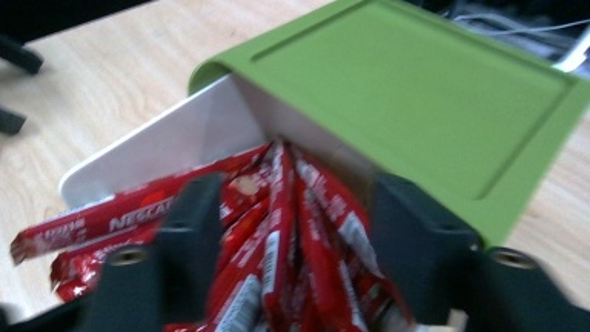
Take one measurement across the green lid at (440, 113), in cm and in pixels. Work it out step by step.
Actual span ≈ 13.4 cm
Endpoints: (279, 29), (546, 168)
Span in the image = √((546 - 279)² + (168 - 29)²) = 301 px
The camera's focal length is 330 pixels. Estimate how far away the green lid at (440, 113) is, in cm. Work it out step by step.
Depth = focal length · actual span / span in the image = 330 · 13.4 / 301 = 14.7 cm
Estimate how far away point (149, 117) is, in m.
0.322
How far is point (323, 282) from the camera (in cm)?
11.9
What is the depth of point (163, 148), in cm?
16.6
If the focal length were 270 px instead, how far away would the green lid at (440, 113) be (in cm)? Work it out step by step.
Depth = focal length · actual span / span in the image = 270 · 13.4 / 301 = 12.0 cm
